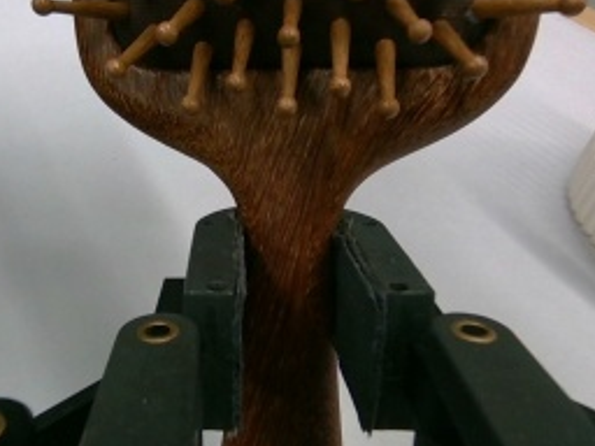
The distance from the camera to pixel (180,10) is 78mm.
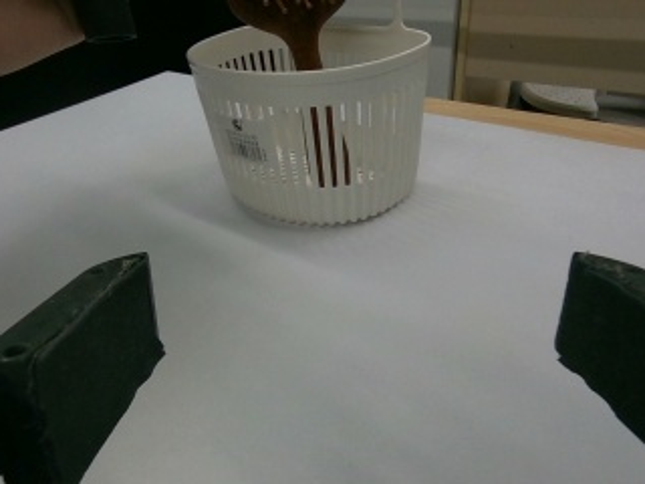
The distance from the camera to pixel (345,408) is 181mm.
